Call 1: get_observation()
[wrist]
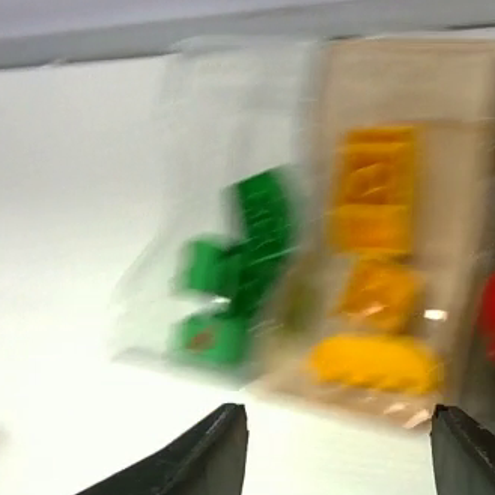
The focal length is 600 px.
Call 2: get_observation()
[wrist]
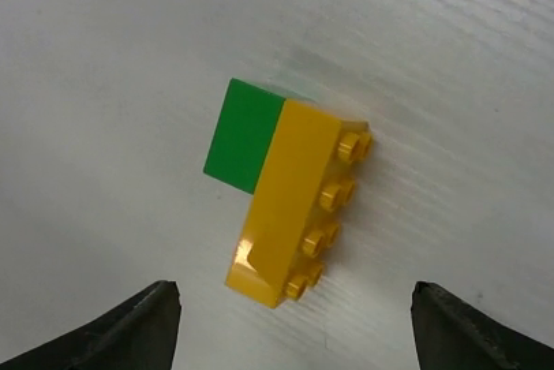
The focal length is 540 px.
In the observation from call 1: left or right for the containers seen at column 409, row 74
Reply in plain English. Should be right.
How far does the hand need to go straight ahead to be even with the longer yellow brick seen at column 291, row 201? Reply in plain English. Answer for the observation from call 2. Approx. 2.8 cm.
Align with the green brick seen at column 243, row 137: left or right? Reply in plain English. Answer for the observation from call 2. Hmm, left.
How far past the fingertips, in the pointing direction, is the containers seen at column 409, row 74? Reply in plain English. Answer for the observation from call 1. Around 18.9 cm forward.
